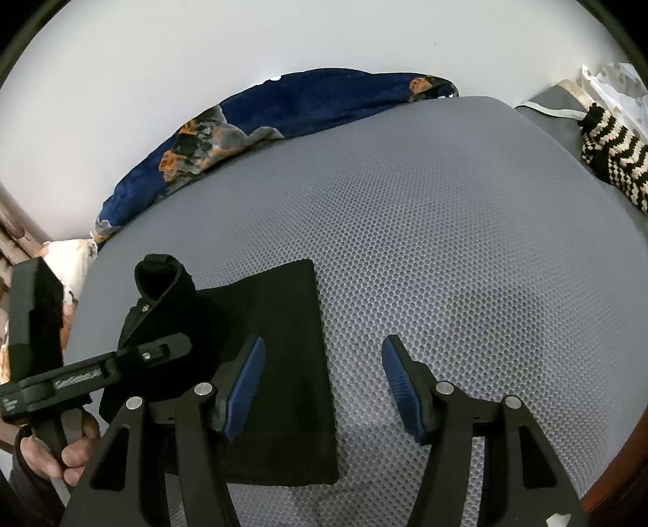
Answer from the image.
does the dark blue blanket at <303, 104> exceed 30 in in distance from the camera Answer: no
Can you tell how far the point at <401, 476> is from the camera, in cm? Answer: 13.0 cm
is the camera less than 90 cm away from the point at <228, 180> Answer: yes
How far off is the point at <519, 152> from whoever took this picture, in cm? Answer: 25.2 cm
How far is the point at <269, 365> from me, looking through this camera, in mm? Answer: 204 mm
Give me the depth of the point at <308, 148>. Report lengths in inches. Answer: 15.3 in
